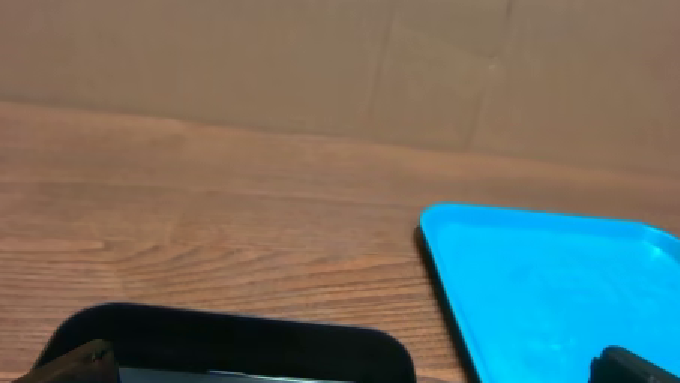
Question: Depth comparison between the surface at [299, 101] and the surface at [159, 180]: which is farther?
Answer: The surface at [299, 101] is further away.

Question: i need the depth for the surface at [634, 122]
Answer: Close to 681 mm.

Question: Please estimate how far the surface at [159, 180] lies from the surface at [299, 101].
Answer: Around 210 mm, point to point.

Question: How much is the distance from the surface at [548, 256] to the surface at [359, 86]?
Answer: Just about 297 mm.

